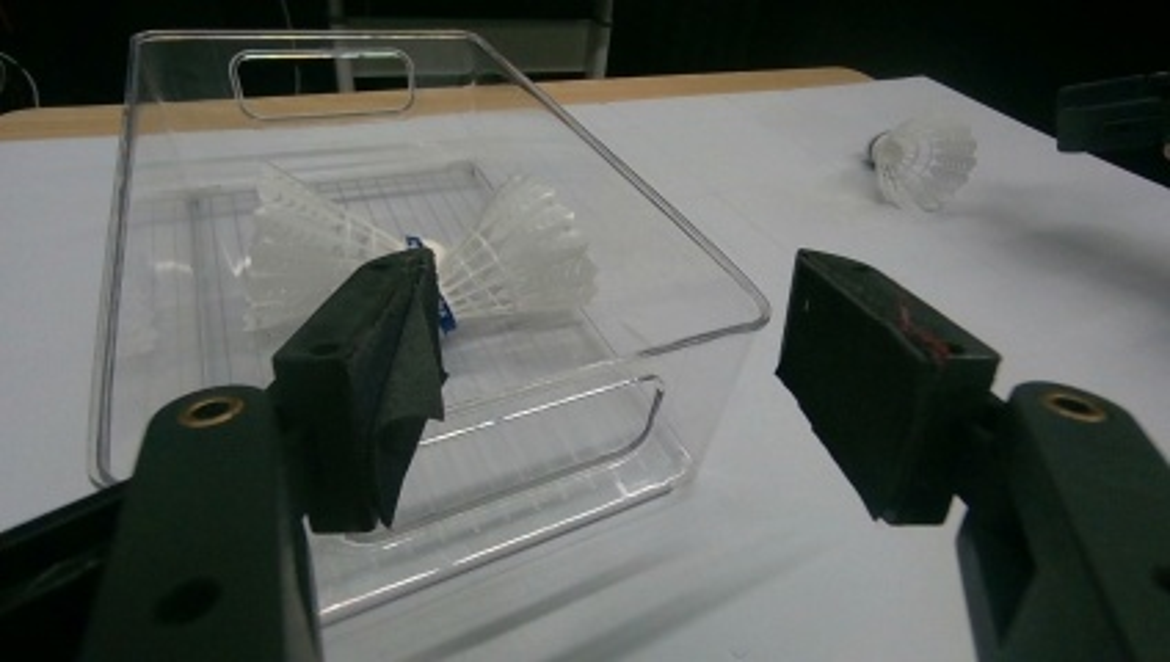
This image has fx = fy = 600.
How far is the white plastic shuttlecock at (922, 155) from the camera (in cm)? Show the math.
True size ≈ 6.0 cm
Endpoints: (905, 121), (945, 200)
Apparent size = sqrt((945 - 905)^2 + (200 - 121)^2) = 89 px
Distance from the camera = focal length * true size / apparent size = 600 * 6.0 / 89 = 40.4 cm
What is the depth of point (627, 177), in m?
0.22
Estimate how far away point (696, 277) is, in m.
0.19
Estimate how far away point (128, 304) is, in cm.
14.6
